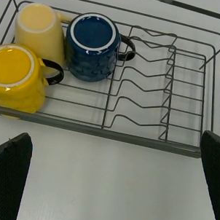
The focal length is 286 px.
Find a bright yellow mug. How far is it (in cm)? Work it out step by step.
Location: (14, 76)
Edges: (7, 107), (18, 44)
Size in the image = √((18 - 7)² + (107 - 44)²) = 64 px
Real size ≈ 9.3 cm
Depth = focal length · real size / size in the image = 286 · 9.3 / 64 = 41.6 cm
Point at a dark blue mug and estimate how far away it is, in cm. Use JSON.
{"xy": [93, 45], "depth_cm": 43.1}
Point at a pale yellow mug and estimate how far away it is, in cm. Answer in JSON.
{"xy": [40, 28], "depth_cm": 41.0}
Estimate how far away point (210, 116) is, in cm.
53.0
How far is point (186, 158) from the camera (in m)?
0.491
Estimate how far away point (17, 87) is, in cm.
38.4
